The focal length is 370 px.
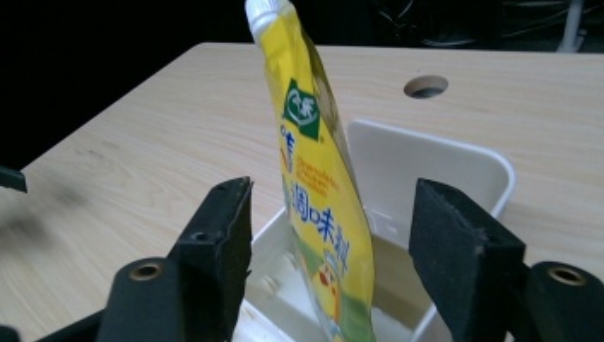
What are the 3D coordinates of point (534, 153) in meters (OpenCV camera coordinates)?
(0.198, -0.015, 0.319)

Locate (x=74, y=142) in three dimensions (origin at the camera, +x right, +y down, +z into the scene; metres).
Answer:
(-0.389, -0.048, 0.625)

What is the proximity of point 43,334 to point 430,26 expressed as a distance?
1848 millimetres

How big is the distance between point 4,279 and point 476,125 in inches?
21.10

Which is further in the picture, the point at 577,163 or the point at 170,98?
the point at 170,98

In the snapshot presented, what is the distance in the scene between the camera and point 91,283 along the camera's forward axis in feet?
1.20

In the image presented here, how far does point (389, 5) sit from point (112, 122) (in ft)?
4.38

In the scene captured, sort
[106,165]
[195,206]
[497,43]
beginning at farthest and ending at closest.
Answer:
1. [497,43]
2. [106,165]
3. [195,206]

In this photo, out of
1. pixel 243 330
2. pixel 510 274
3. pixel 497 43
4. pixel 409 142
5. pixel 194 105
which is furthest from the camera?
pixel 497 43

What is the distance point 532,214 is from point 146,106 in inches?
23.27

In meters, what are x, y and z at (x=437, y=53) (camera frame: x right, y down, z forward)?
(0.173, -0.150, 0.480)

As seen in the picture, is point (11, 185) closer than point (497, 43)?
Yes

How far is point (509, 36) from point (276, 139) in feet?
5.25

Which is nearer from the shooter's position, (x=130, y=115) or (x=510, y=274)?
(x=510, y=274)

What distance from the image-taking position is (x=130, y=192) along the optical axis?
462 mm

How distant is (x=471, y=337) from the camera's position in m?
0.07

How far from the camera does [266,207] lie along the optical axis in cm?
36.6

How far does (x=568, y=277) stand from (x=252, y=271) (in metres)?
0.23

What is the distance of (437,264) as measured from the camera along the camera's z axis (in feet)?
0.28

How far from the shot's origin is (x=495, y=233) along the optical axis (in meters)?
0.07

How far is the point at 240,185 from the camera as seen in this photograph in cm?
9.6

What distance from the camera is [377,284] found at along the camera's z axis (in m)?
0.27

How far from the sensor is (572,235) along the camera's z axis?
0.846ft
